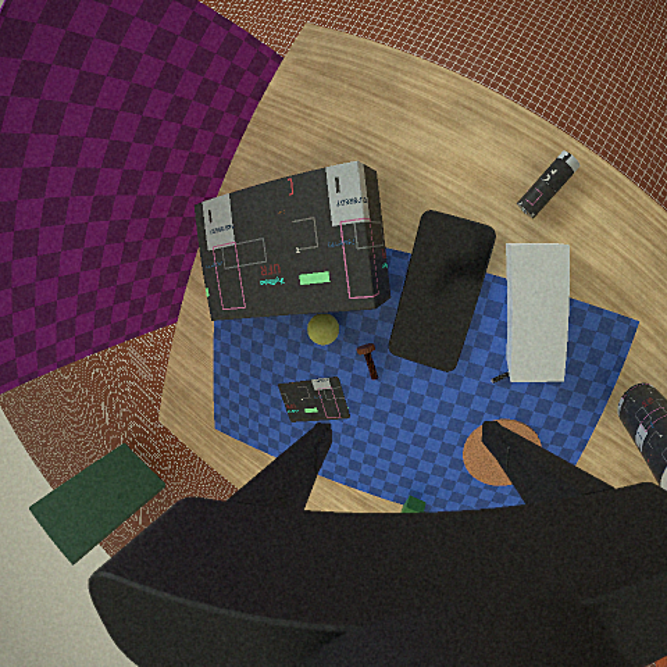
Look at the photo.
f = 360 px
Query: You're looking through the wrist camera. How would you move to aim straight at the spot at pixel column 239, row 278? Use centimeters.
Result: left by 15.7 cm / up by 9.8 cm
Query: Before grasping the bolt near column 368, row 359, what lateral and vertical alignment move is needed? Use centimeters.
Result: left by 2.8 cm / up by 1.6 cm
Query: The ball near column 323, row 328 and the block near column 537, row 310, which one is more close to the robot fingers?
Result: the block
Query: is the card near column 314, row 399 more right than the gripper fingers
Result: no
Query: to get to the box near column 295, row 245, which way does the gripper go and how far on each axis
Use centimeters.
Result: left by 9.2 cm / up by 12.4 cm / forward by 14.8 cm
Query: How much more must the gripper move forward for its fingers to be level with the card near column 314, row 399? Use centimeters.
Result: around 25.2 cm
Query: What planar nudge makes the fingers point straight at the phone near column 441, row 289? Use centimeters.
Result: right by 4.2 cm / up by 8.5 cm
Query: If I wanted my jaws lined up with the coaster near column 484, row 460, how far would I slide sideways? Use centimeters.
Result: right by 10.1 cm
